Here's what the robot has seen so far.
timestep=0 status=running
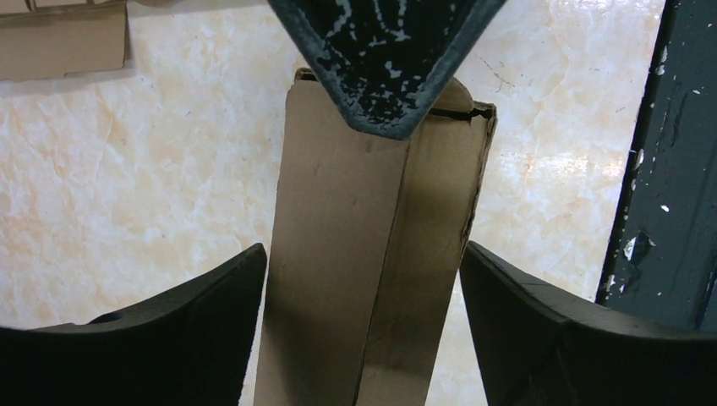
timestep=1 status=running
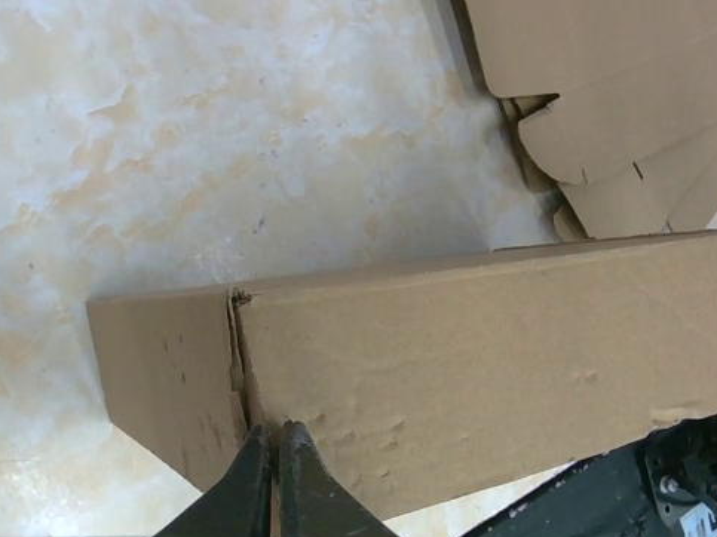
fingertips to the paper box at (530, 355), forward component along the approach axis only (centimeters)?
3.7 cm
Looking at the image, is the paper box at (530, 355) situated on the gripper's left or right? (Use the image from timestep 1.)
Right
